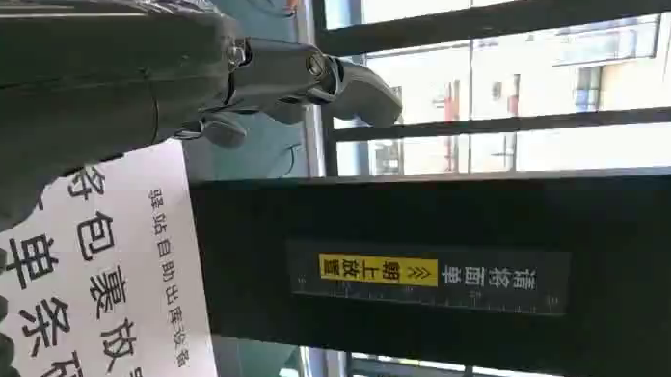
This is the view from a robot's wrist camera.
Q: After a pan to centre the sign that goes twice as far as needed, on which side of centre does the sign end up, right or left?
A: left
Q: In a selfie-style mirrored version of this photo, is the sign on the right side?
A: no
